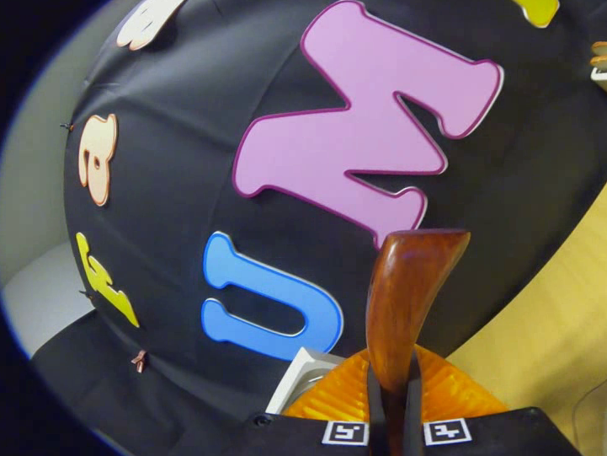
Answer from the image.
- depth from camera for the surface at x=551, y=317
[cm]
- 31.9 cm
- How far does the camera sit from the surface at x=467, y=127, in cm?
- 30.2 cm
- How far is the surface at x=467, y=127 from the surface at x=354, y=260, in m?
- 0.290 m
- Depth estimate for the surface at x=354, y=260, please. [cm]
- 42.2 cm
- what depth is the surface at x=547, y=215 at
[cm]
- 33.2 cm
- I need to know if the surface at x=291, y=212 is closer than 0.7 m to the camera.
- Yes
